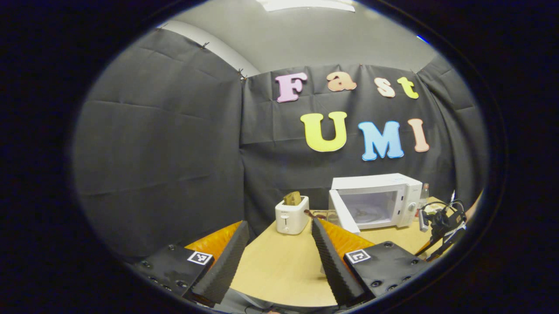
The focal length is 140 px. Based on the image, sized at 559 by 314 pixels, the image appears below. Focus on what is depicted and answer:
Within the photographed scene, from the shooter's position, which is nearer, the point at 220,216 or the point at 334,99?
the point at 220,216

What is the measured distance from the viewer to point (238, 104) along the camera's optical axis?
3.548 feet

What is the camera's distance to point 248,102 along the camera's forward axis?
1141mm

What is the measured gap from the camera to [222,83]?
0.91 metres

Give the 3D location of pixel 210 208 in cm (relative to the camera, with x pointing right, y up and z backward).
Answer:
(-39.8, -32.5, -69.6)

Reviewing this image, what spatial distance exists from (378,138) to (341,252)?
3.567ft

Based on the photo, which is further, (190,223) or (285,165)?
(285,165)

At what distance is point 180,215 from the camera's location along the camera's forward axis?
51.2 centimetres

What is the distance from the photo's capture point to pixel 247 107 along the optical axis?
113.2 centimetres

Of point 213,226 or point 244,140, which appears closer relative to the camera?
point 213,226

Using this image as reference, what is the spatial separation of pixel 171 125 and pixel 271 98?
86.4 centimetres

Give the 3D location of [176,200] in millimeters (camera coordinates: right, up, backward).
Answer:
(-498, -229, -518)

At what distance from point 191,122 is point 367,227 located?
1.11m

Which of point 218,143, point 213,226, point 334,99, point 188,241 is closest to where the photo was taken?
point 188,241

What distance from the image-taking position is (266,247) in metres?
0.49

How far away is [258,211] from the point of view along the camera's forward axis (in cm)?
105.4

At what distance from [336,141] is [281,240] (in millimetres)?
810

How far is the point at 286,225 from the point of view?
58.3 centimetres

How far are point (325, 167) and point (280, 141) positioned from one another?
0.40 m

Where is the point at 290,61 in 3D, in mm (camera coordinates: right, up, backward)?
(230, 2147, -2033)

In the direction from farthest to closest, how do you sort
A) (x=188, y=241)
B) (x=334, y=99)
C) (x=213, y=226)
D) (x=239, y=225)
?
(x=334, y=99) → (x=213, y=226) → (x=188, y=241) → (x=239, y=225)

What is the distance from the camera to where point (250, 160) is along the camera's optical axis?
1058mm

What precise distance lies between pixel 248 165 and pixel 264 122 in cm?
40.9
